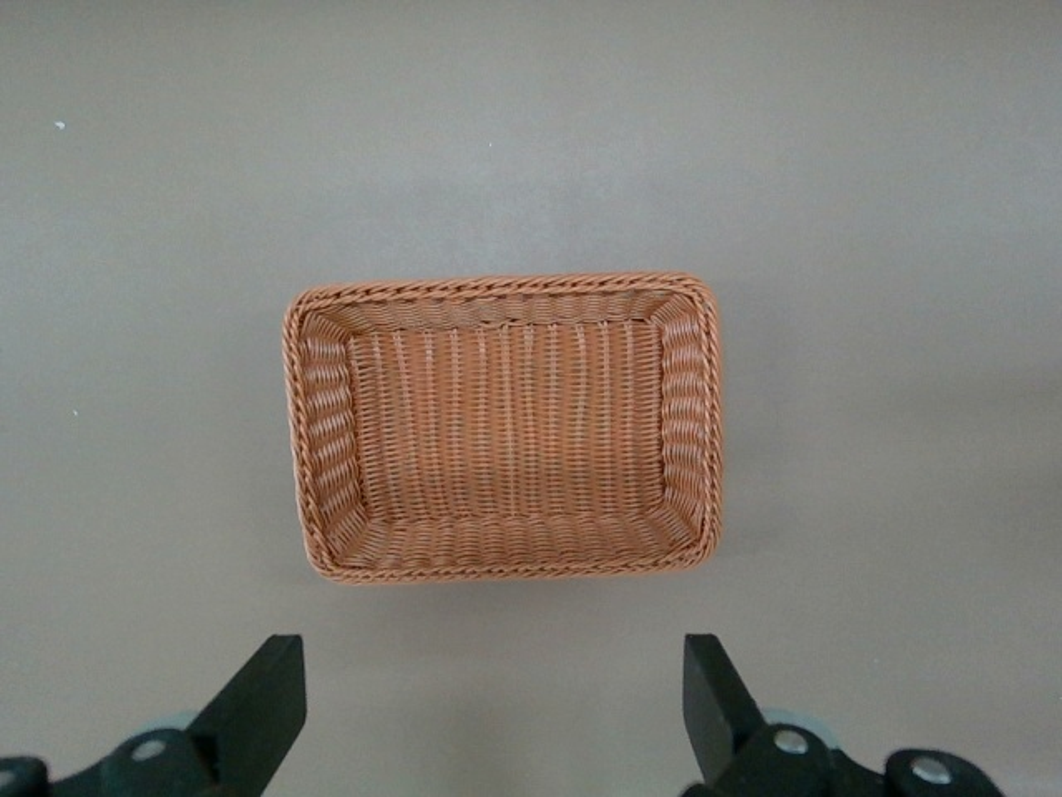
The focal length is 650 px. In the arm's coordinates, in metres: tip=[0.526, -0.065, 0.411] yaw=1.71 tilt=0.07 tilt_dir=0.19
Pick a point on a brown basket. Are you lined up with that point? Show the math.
Brown basket: at (498, 288)
Going straight down, the gripper lands at: (522, 401)
Gap right in the image: about -0.016 m
Gap up in the image: about 0.097 m
Image right, in the arm's axes = (cos(yaw), sin(yaw)) = (cos(1.71), sin(1.71)) = (-0.139, 0.990)
Image up, in the arm's axes = (-sin(yaw), cos(yaw)) = (-0.990, -0.139)
Move = gap right * image right + gap up * image up = -0.016 * (-0.139, 0.990) + 0.097 * (-0.990, -0.139) = (-0.094, -0.029) m
New position = tip + move = (0.526, -0.065) + (-0.094, -0.029) = (0.432, -0.094) m
Distance to move = sqrt((-0.094)^2 + (-0.029)^2) = 0.098 m
Lined up (within 0.02 m)? 0.098 >= 0.02, so no
